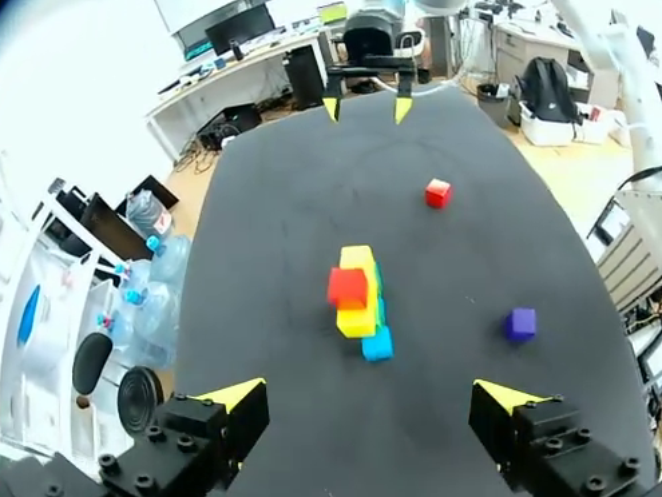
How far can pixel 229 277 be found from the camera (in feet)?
1.498

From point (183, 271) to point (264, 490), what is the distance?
1.122 meters

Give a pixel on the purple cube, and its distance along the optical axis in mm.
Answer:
(522, 325), 253 mm

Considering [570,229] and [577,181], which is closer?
[570,229]

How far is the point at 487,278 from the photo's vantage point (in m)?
0.328

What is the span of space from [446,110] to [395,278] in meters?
0.471

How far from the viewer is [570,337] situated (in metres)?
0.244

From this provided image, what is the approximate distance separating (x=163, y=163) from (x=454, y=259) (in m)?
3.056

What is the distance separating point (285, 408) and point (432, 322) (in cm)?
21.4

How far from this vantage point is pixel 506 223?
36.6cm

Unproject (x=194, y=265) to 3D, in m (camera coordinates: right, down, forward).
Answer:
(-0.267, 0.026, 0.503)

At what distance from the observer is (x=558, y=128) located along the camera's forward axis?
1306 millimetres

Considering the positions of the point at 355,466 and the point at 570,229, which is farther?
the point at 570,229

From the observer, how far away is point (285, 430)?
0.954 ft

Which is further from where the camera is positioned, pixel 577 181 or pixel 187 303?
pixel 577 181

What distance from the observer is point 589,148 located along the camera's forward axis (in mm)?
1341

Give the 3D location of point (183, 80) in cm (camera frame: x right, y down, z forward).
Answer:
(-144.5, -162.7, 207.5)

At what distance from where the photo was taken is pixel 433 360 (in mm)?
292
